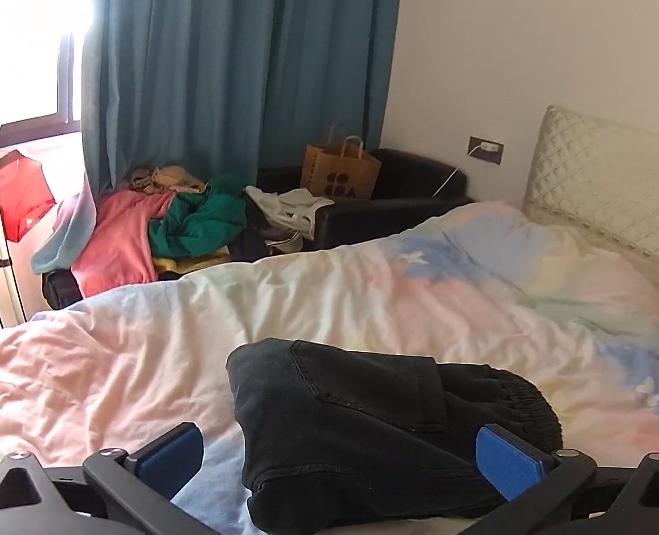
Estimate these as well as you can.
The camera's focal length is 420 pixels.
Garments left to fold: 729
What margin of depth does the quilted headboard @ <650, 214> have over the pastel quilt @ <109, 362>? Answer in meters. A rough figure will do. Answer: Looks like 0.44 m.
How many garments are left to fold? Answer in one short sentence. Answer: There are 729 garments left to fold.
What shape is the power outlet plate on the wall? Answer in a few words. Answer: A rectangle
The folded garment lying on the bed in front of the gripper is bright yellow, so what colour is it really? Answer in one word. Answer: Black
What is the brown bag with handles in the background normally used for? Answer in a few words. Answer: Carrying shopping or other items
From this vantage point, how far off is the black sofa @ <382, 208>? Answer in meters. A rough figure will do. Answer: Its depth is about 1.39 m.
